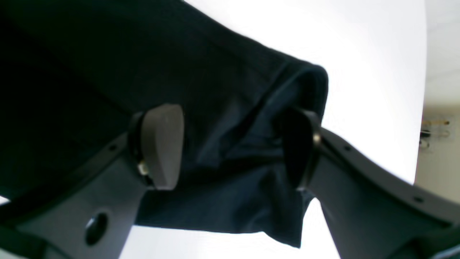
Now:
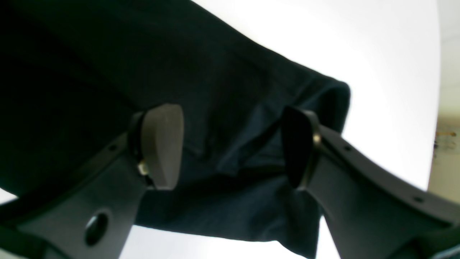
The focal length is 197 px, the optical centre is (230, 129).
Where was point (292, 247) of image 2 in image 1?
[278, 237]
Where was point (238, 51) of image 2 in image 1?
[213, 40]
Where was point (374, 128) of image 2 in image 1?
[359, 116]
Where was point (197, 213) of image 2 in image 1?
[178, 207]
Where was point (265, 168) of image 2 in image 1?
[247, 159]
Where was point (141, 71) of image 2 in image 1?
[113, 63]
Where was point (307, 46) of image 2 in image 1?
[287, 34]
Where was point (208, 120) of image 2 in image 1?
[185, 112]
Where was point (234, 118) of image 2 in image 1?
[212, 108]
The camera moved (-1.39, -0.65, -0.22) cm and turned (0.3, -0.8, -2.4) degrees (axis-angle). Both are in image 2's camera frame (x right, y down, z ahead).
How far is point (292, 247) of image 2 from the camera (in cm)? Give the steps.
Same point in image 1: (278, 237)
Lens distortion: small
Corrected for the turn = (278, 237) rotated by (-0.3, 0.8, 2.4) degrees = (276, 241)
Parallax in x = 276 - 292 = -16 px
Pixels from centre = 276 - 230 = 46 px
Depth = (focal length · move right - pixels from centre · move ahead) / parallax = (197 · (-1.39) - 46 · (-0.22)) / (-16) = (-273.83 - (-10.12)) / (-16) = -263.71 / (-16) = 16.5 cm
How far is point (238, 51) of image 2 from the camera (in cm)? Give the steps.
Same point in image 1: (213, 40)
Lens distortion: small
Corrected for the turn = (213, 40) rotated by (-0.3, 0.8, 2.4) degrees = (220, 41)
Parallax in x = 220 - 238 = -18 px
Pixels from centre = 220 - 230 = -10 px
Depth = (focal length · move right - pixels from centre · move ahead) / parallax = (197 · (-1.39) - (-10) · (-0.22)) / (-18) = (-273.83 - 2.2) / (-18) = -276.03 / (-18) = 15.3 cm
